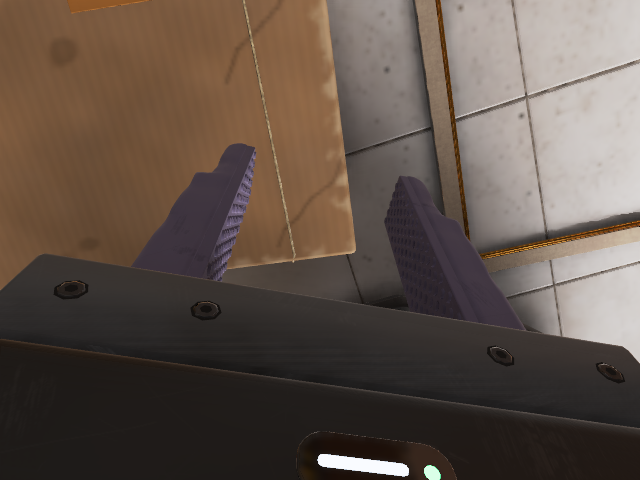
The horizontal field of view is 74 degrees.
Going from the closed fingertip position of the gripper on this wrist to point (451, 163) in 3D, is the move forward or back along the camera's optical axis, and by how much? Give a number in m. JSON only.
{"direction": "forward", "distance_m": 0.416}

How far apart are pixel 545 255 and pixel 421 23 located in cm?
38.2

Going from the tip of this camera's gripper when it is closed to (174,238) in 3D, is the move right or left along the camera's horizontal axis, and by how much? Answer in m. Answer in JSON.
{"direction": "left", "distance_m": 0.037}

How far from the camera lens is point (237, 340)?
0.211 feet

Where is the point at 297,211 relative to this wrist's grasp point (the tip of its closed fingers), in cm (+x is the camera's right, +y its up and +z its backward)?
(-1.9, -0.1, -14.3)

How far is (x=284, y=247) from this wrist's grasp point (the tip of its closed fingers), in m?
0.159

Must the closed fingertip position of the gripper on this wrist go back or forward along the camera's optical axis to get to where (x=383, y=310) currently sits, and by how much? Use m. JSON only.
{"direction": "back", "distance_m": 0.106}

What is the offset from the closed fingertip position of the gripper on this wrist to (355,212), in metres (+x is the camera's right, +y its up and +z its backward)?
(0.052, 0.018, -0.456)

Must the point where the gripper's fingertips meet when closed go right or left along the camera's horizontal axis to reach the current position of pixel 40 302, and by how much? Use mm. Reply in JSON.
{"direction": "left", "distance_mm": 42}

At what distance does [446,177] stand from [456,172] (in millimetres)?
15

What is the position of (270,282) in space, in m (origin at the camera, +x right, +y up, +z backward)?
(-0.079, -0.068, -0.683)

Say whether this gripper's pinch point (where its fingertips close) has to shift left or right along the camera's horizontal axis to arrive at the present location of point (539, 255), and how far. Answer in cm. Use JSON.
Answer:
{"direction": "right", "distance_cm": 33.2}

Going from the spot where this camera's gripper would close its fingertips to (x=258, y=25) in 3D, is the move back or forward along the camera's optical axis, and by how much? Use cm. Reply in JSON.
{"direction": "forward", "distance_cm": 9.8}

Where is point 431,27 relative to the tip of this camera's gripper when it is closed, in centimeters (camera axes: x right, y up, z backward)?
(14.0, 24.5, -35.5)

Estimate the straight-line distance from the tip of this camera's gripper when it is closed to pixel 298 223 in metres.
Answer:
0.148

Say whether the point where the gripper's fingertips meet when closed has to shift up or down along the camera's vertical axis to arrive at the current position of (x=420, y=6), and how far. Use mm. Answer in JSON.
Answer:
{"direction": "up", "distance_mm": 267}

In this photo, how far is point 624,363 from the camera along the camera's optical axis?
0.259ft

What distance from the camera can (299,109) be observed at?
301mm

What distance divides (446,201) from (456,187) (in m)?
0.024

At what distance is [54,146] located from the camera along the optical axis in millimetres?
311
